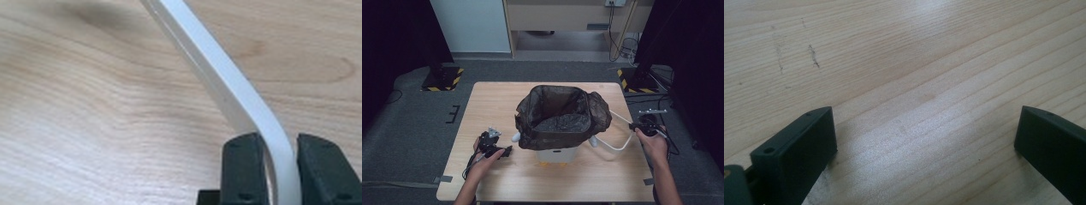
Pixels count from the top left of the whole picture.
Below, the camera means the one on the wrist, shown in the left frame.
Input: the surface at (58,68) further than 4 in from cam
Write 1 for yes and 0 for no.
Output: 1
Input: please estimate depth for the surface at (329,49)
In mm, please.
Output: around 176 mm
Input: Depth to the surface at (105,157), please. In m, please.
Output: around 0.168 m
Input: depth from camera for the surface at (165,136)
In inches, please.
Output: around 6.6 in
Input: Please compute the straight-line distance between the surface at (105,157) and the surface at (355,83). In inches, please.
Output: around 4.3 in
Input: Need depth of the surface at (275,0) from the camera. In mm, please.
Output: around 193 mm
